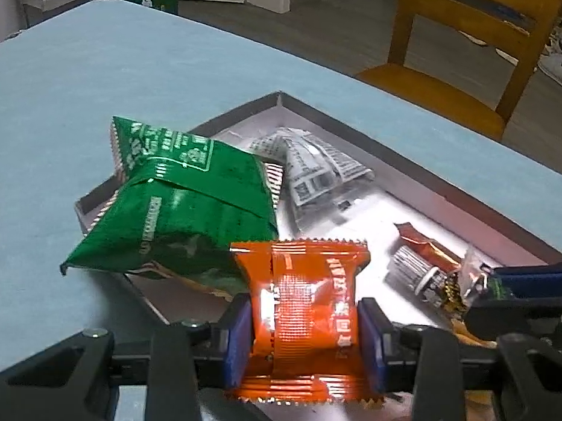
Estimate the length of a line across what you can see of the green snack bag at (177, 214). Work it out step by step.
Physical span ≈ 7.5 cm
Edges: (164, 274), (196, 135)
Span in the image = sqrt((196 - 164)^2 + (274 - 135)^2) = 143 px
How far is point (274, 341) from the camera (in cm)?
13.9
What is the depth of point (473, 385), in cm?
8.9
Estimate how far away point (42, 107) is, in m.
0.397
